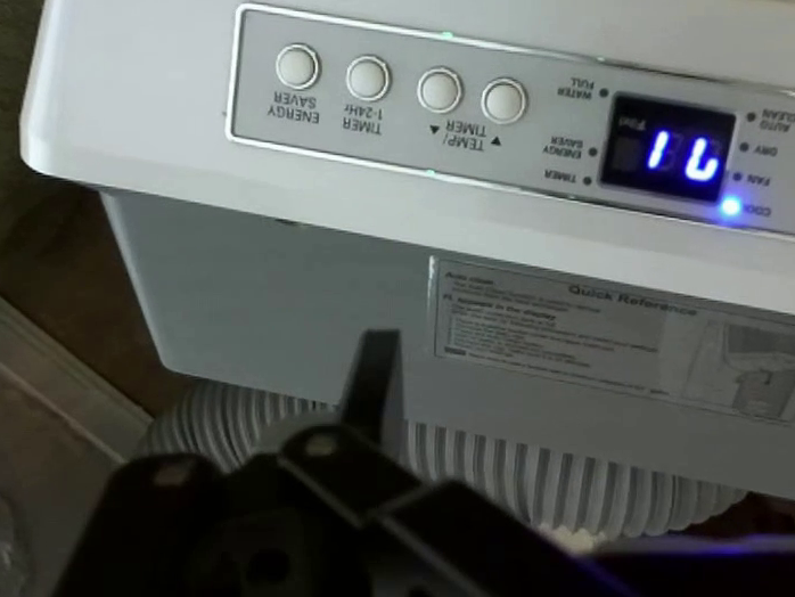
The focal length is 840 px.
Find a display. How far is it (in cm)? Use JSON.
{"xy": [668, 145], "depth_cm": 28.2}
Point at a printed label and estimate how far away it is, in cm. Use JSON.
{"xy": [632, 342], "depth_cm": 33.6}
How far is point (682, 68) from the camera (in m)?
0.28
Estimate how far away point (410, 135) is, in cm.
29.4
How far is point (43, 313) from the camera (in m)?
1.41
